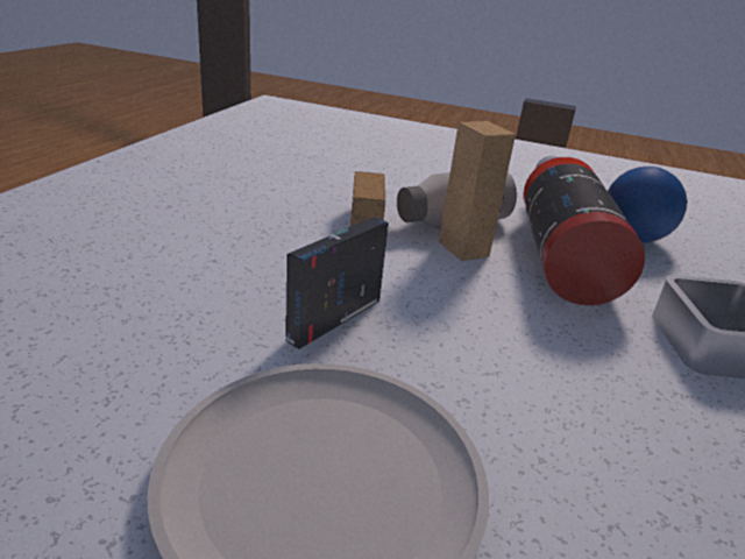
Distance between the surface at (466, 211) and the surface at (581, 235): 89 mm
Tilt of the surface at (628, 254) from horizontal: 90 degrees
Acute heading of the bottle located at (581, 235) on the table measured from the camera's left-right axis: 83 degrees
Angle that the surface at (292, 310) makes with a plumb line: 0 degrees
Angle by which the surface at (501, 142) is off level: 90 degrees
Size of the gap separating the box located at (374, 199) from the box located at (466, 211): 47 mm
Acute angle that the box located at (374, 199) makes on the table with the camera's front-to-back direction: 3 degrees
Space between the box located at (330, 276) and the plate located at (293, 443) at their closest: 26 mm
